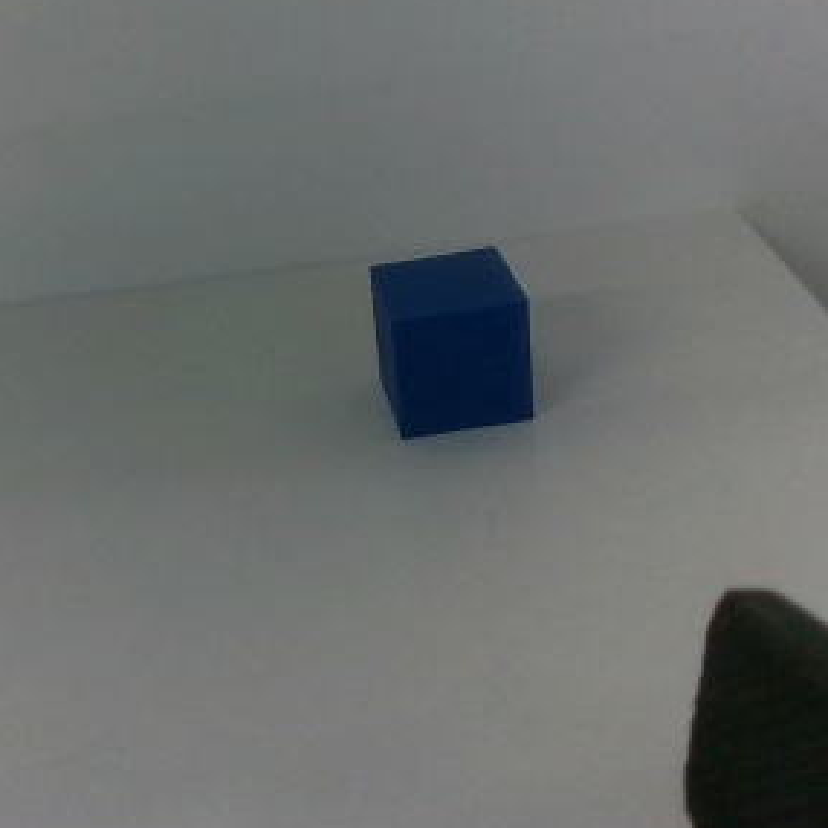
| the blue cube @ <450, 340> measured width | 0.053 meters |
